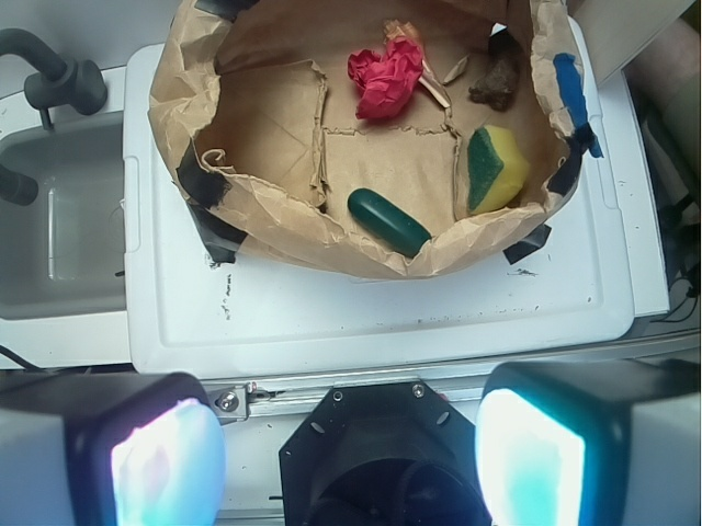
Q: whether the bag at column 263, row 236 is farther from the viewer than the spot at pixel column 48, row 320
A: No
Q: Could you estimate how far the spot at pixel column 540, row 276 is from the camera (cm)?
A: 29.2
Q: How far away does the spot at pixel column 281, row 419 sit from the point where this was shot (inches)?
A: 11.5
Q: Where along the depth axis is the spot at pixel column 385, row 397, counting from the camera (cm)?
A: 27.4
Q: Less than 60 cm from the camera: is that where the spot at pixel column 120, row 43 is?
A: Yes
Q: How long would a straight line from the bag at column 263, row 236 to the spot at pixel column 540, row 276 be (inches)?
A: 9.2
